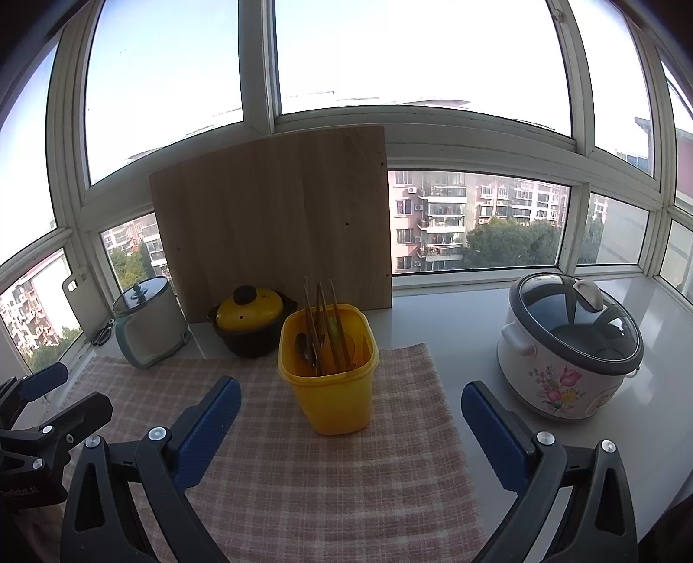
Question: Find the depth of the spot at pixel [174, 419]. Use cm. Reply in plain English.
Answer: Its depth is about 37.0 cm.

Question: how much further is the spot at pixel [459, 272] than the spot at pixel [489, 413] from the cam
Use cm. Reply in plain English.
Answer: Approximately 62.5 cm.

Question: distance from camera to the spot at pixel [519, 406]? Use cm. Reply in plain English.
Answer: Depth: 34.8 cm.

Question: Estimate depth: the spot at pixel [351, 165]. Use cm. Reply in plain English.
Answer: Maybe 47.9 cm.

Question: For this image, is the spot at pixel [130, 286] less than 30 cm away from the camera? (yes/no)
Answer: no

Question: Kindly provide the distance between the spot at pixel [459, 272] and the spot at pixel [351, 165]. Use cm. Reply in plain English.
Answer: About 42.8 cm, straight-line.

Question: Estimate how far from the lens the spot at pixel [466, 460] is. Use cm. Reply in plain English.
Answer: About 29.2 cm from the camera.

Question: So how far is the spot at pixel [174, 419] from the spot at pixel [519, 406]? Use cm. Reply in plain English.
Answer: roughly 59.6 cm

